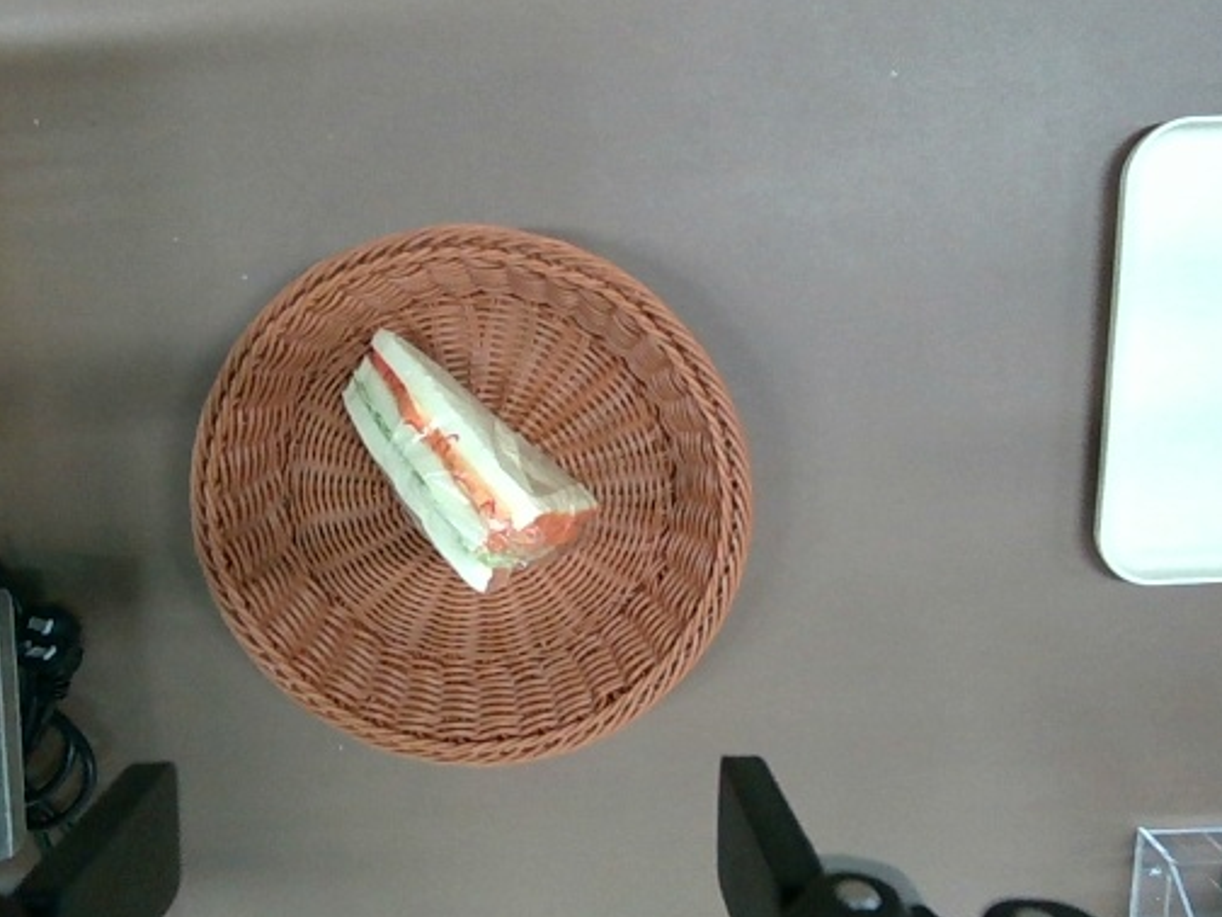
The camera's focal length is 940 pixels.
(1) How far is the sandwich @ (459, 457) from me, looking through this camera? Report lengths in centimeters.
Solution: I'd say 43 cm.
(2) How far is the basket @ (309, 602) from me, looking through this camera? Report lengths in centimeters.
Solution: I'd say 53 cm.
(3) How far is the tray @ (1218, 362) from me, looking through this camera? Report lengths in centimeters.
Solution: I'd say 53 cm.
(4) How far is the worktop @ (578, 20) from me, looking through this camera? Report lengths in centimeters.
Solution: I'd say 50 cm.
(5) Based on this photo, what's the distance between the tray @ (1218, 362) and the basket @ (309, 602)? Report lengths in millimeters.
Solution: About 533 mm, straight-line.
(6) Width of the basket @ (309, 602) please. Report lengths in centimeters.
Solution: Approximately 29 cm.
